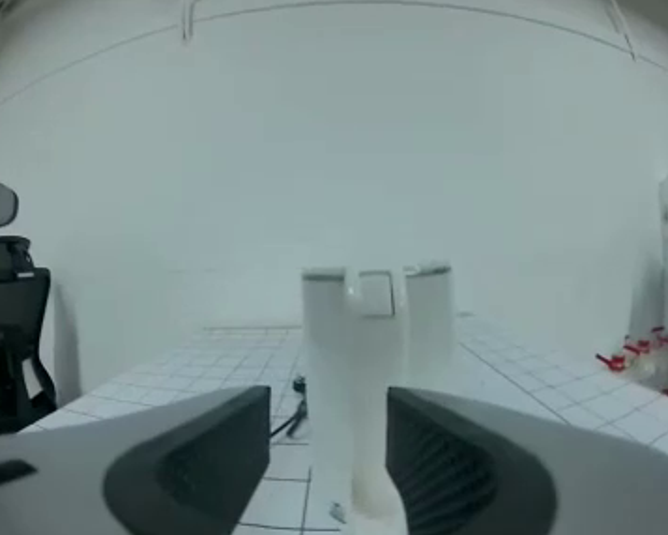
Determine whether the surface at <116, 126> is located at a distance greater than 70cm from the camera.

yes

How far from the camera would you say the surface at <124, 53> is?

around 91.1cm

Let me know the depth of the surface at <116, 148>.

around 94.5cm

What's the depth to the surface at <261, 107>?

around 94.3cm

